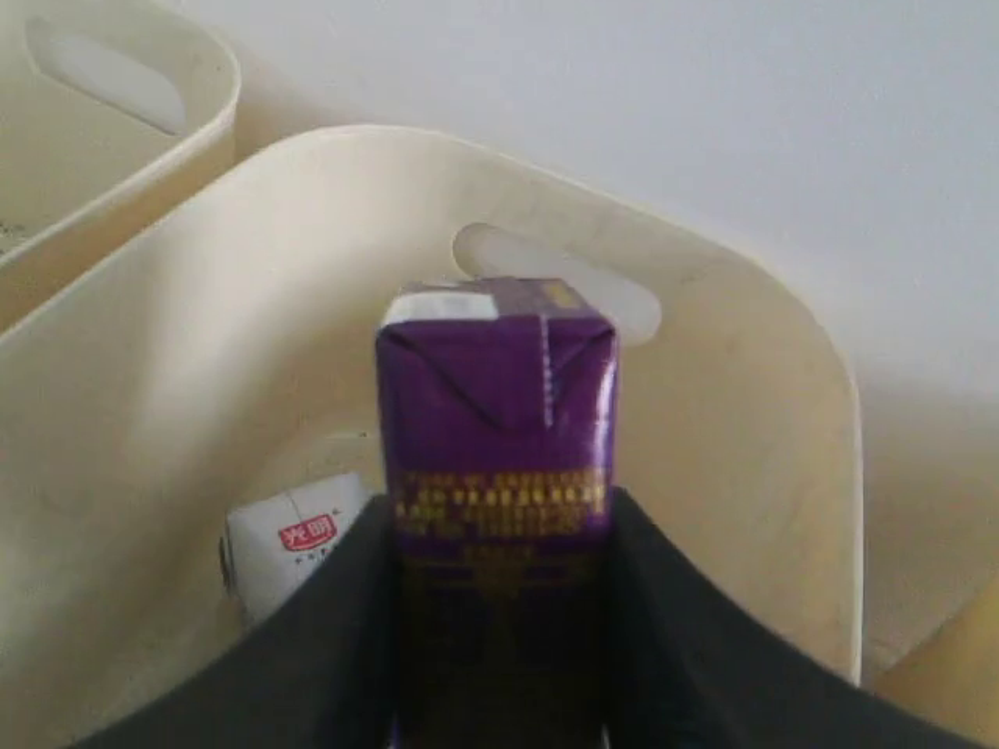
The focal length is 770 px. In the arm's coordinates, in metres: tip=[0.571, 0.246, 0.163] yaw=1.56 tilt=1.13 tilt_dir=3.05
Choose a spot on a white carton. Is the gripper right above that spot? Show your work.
White carton: at (289, 543)
Going straight down, the gripper lands at: (493, 546)
Gap right in the picture ≈ -0.041 m
Gap up in the picture ≈ 0.061 m
Picture right, in the arm's axes = (cos(yaw), sin(yaw)) = (cos(1.56), sin(1.56)) = (0.011, 1.000)
Picture up, in the arm's axes = (-sin(yaw), cos(yaw)) = (-1.000, 0.011)
Move = gap right × picture right + gap up × picture up = -0.041 × (0.011, 1.000) + 0.061 × (-1.000, 0.011) = (-0.061, -0.040) m
Goal = tip + move = (0.571, 0.246) + (-0.061, -0.040) = (0.510, 0.206) m
Distance to move = √((-0.061)² + (-0.040)²) = 0.073 m
Lined up (within 0.02 m)? 0.073 ≥ 0.02, so no
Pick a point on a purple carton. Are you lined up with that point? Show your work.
Purple carton: at (497, 453)
Going straight down, the gripper lands at: (493, 546)
Gap right in the picture ≈ -0.007 m
Gap up in the picture ≈ -0.010 m (measured in the arm's xy plane; from this camera angle, the point appears above the landing spot)
Picture right, in the arm's axes = (cos(yaw), sin(yaw)) = (cos(1.56), sin(1.56)) = (0.011, 1.000)
Picture up, in the arm's axes = (-sin(yaw), cos(yaw)) = (-1.000, 0.011)
Move = gap right × picture right + gap up × picture up = -0.007 × (0.011, 1.000) + (-0.010) × (-1.000, 0.011) = (0.010, -0.007) m
Goal = tip + move = (0.571, 0.246) + (0.010, -0.007) = (0.581, 0.239) m
Distance to move = √(0.010² + (-0.007)²) = 0.012 m
Lined up (within 0.02 m)? 0.012 < 0.02, so yes
